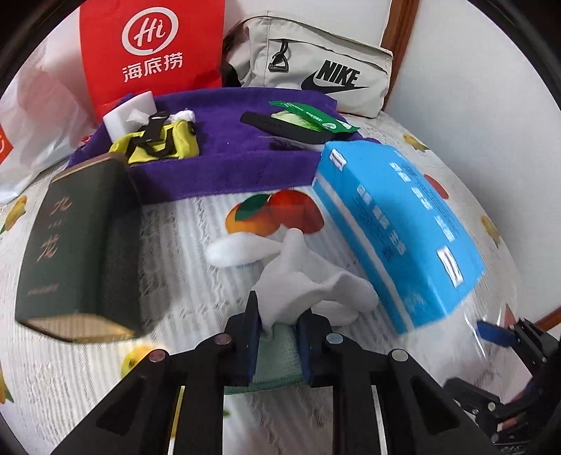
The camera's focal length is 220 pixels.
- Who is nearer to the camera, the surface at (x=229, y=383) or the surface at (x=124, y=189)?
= surface at (x=229, y=383)
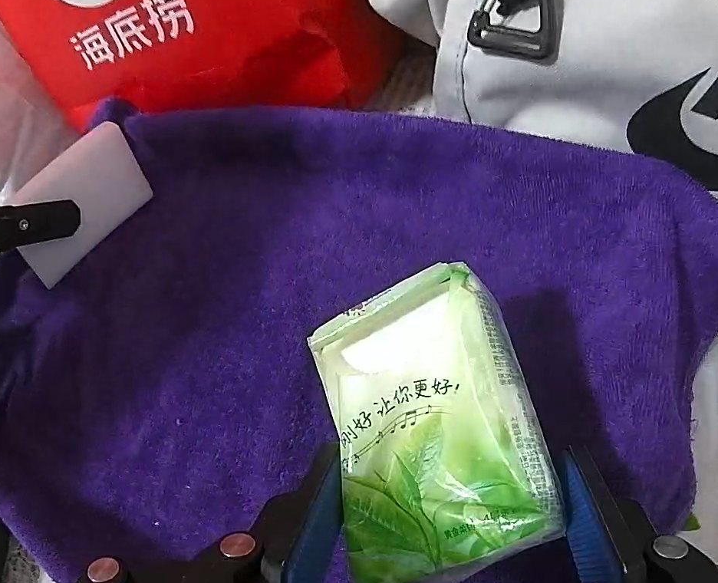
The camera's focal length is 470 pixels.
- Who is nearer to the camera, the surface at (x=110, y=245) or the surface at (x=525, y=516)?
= surface at (x=525, y=516)
